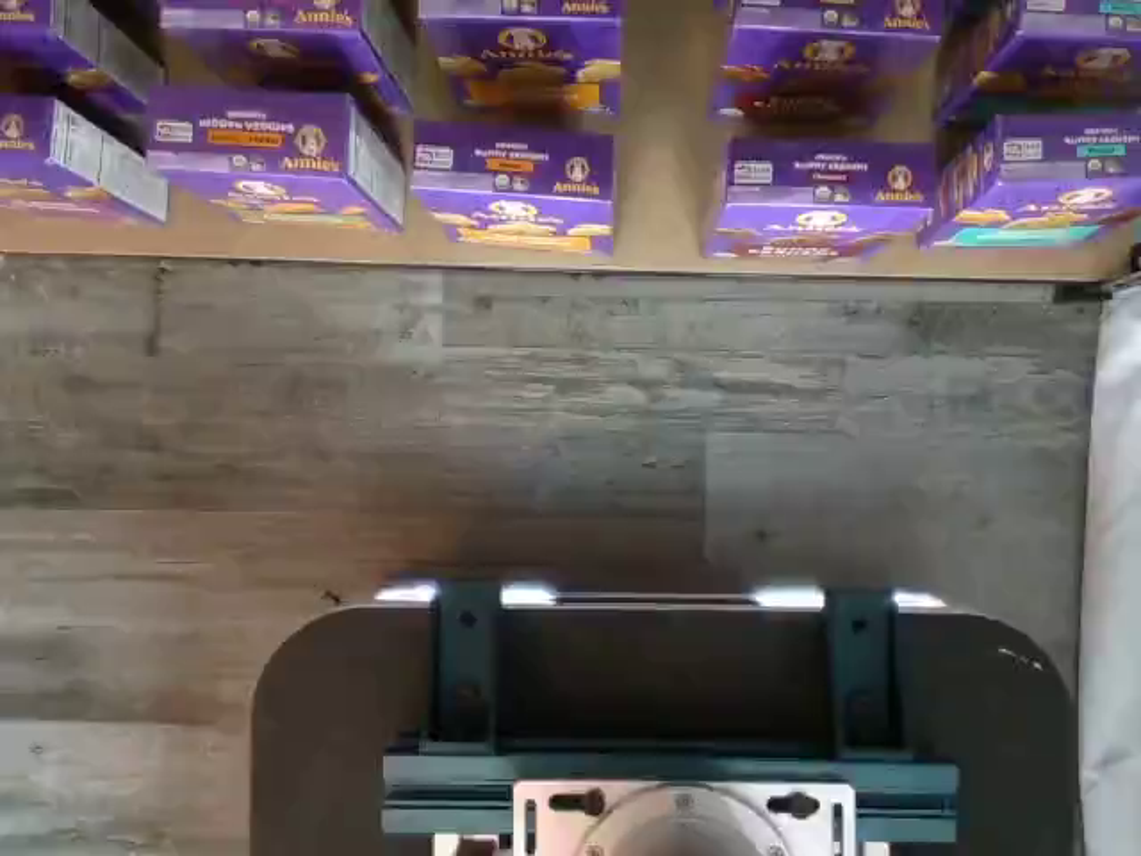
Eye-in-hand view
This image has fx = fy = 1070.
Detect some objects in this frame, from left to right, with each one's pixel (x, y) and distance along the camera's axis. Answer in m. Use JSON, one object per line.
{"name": "purple cracker box", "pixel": [52, 159], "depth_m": 0.758}
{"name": "purple cracker box", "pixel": [262, 156], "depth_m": 0.737}
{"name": "purple cracker box", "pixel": [287, 43], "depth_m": 0.766}
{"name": "purple cracker box", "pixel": [487, 184], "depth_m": 0.732}
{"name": "purple cracker box", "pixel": [562, 54], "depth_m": 0.793}
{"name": "purple cracker box", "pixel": [779, 198], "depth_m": 0.727}
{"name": "purple cracker box", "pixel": [785, 59], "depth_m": 0.776}
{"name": "purple cracker box", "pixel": [1018, 56], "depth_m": 0.760}
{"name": "purple cracker box", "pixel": [1024, 181], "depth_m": 0.723}

